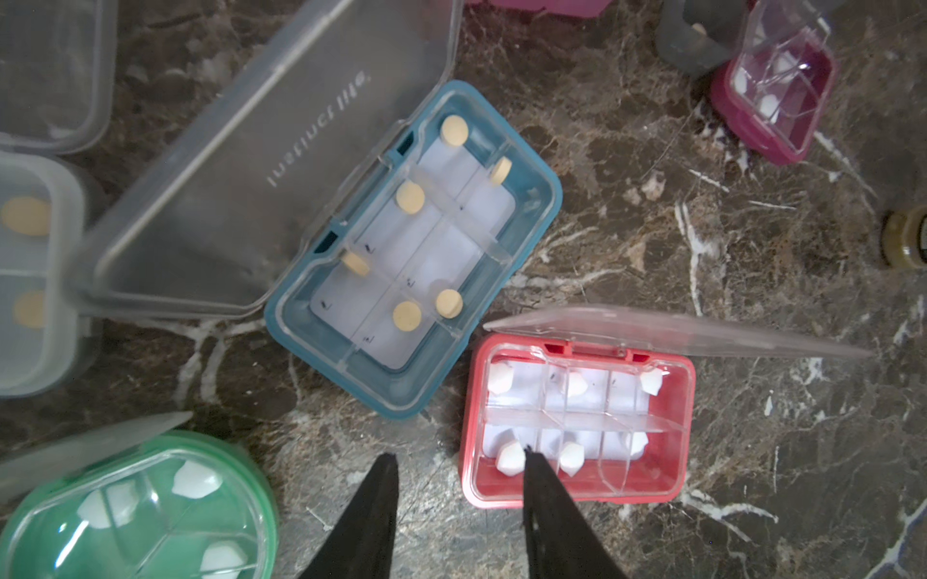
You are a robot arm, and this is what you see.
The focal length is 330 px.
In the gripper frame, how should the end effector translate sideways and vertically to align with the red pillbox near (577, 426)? 5.7 centimeters right, then 3.7 centimeters down
